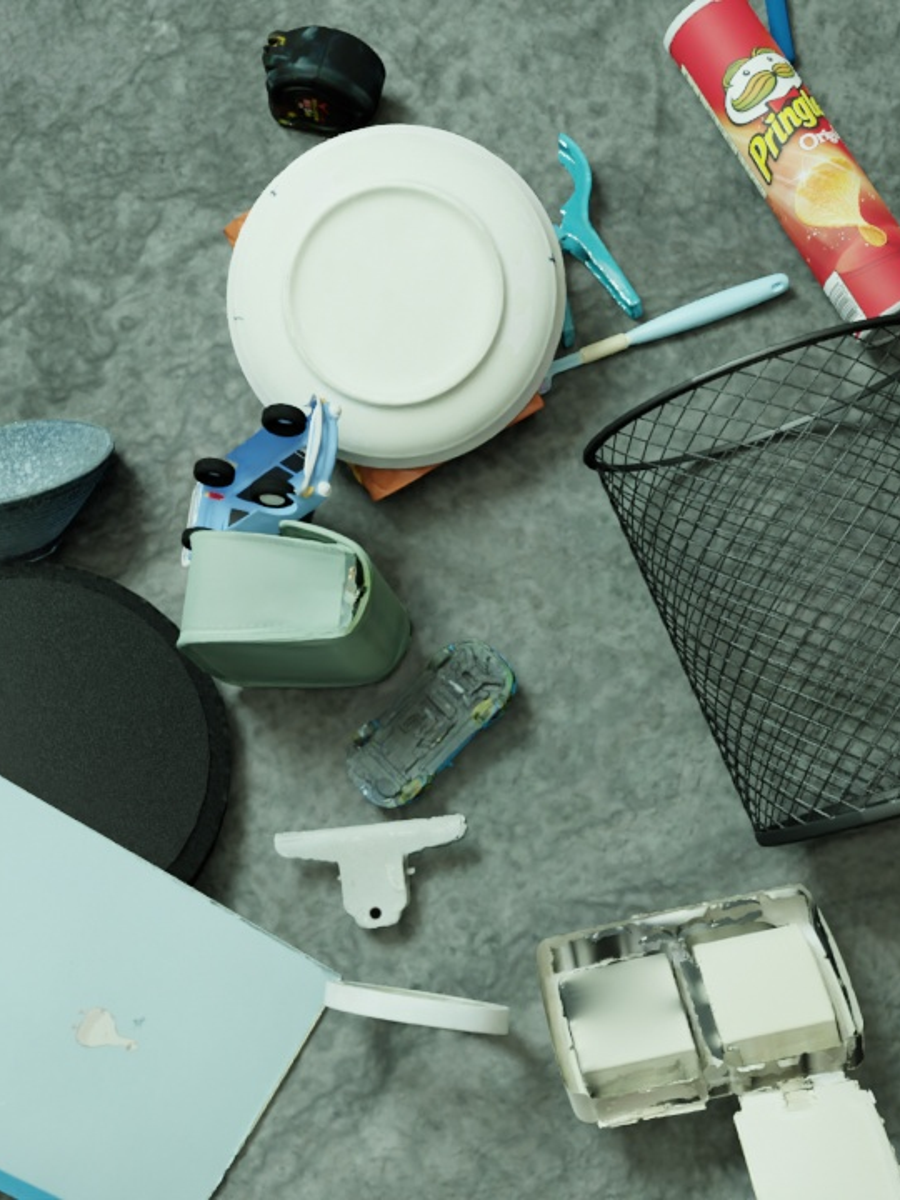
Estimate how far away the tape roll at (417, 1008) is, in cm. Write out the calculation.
Edges: (324, 995), (509, 1021)
Physical span: about 9.4 cm
Apparent span = sqrt((509 - 324)^2 + (1021 - 995)^2) = 187 px
Focal length: about 1530 px
Depth = focal length * physical span / apparent span = 1530 * 9.4 / 187 = 76.9 cm
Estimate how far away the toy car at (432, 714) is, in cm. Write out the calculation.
Edges: (358, 790), (499, 653)
Physical span: about 10.6 cm
Apparent span = sqrt((499 - 358)^2 + (790 - 653)^2) = 197 px
Depth = focal length * physical span / apparent span = 1530 * 10.6 / 197 = 82.3 cm
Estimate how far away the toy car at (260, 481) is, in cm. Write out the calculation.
Edges: (182, 545), (338, 420)
Physical span: about 10.9 cm
Apparent span = sqrt((338 - 182)^2 + (545 - 420)^2) = 200 px
Depth = focal length * physical span / apparent span = 1530 * 10.9 / 200 = 83.4 cm
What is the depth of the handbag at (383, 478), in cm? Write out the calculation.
Edges: (225, 224), (532, 416)
Physical span: about 20.3 cm
Apparent span = sqrt((532 - 225)^2 + (416 - 224)^2) = 362 px
Depth = focal length * physical span / apparent span = 1530 * 20.3 / 362 = 85.8 cm
